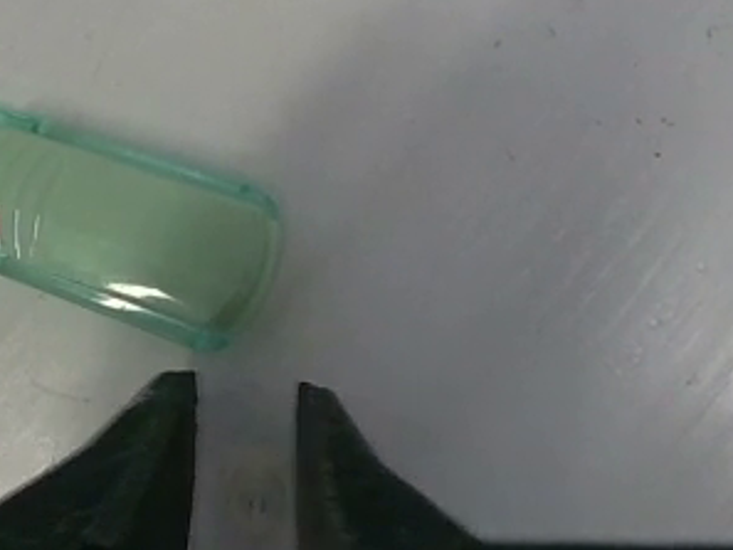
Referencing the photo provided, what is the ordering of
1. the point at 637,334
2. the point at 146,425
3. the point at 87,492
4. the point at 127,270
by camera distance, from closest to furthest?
the point at 87,492 → the point at 146,425 → the point at 127,270 → the point at 637,334

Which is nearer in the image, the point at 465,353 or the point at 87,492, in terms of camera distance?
the point at 87,492

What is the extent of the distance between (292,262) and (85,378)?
38 mm

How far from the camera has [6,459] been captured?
0.150m

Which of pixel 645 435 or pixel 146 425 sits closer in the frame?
pixel 146 425

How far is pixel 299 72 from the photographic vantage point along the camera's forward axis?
0.160 meters

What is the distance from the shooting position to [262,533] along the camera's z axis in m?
0.154

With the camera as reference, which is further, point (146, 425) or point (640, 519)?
point (640, 519)

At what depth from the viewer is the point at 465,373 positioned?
0.526 feet

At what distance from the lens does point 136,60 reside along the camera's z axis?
157 millimetres

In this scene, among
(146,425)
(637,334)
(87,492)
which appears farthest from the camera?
(637,334)

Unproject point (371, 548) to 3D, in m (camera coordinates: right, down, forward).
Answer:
(0.000, 0.023, 0.082)

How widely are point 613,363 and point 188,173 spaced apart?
7.6 cm

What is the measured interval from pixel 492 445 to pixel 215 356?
0.047m

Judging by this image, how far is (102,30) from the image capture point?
157 millimetres

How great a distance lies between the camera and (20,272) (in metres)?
0.146

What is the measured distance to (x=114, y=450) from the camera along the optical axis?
0.355 ft

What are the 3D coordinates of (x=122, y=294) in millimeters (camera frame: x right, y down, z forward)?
(-37, 3, 145)

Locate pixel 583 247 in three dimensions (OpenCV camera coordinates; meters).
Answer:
(0.036, -0.004, 0.164)

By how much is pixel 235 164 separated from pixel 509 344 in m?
0.054

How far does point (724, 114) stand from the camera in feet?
0.554

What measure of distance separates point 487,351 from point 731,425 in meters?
0.043

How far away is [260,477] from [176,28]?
2.94 inches
